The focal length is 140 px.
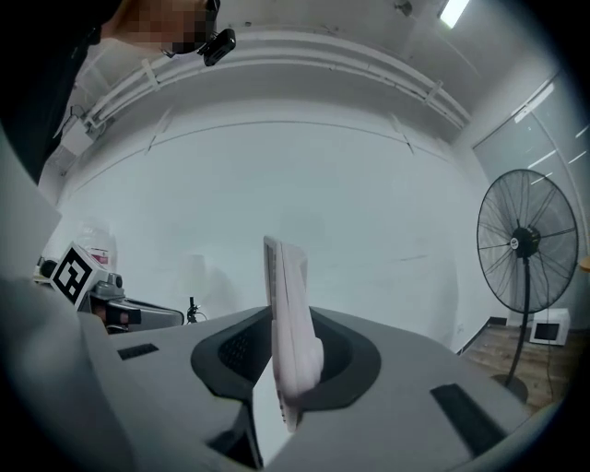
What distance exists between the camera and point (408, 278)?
0.696 meters

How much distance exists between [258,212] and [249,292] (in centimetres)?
41.5

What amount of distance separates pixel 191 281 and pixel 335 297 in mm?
655

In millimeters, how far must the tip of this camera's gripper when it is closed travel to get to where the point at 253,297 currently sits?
612

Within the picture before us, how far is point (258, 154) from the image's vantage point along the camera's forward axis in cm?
81.5

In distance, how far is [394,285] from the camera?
0.684m

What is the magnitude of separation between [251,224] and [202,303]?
49.3 cm

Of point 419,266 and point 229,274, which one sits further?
point 419,266

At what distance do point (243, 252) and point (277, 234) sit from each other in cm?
19.1

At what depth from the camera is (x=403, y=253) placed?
0.731 m

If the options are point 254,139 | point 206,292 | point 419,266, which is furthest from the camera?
point 254,139

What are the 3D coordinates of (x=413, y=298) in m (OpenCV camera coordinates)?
(0.741, 0.390, 0.670)

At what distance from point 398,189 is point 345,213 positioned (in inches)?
20.04

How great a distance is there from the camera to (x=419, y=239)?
2.498 feet

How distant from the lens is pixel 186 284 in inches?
17.74

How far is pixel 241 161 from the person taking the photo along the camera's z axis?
795 mm

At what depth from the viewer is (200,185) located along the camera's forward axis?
742 millimetres

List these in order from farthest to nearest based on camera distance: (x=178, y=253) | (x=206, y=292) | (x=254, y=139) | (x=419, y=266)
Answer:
(x=254, y=139) > (x=419, y=266) > (x=178, y=253) > (x=206, y=292)

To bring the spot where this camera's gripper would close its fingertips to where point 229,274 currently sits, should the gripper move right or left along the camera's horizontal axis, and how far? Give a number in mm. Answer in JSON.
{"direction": "left", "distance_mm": 321}

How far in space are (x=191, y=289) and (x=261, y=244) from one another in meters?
0.374

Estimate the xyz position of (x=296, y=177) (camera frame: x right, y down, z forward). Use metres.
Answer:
(0.011, -0.347, 0.793)

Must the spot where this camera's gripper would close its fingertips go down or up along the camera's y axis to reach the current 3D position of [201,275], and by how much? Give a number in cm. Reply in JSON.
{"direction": "down", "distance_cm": 11.3}

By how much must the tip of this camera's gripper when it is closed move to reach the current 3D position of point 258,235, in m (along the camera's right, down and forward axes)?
(-0.178, -0.054, 0.596)

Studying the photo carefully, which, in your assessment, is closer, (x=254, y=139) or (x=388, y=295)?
(x=388, y=295)

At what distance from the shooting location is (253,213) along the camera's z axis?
72.6 centimetres

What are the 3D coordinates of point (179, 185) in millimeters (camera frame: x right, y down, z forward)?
(-757, -329, 733)

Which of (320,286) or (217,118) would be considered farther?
(217,118)
